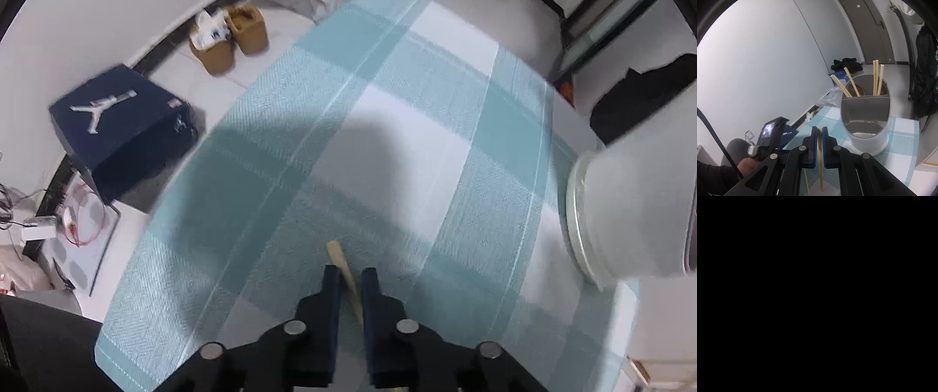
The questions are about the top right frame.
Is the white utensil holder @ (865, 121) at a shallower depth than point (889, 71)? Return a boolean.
true
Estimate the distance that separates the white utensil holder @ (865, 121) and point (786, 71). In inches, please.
Close to 39.5 inches.
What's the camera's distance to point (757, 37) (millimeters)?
I'd estimate 719 millimeters.
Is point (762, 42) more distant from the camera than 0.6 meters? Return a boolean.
true
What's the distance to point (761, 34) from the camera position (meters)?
Somewhere near 0.741 meters.
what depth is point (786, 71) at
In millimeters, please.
Point (786, 71) sits about 997 millimeters away.
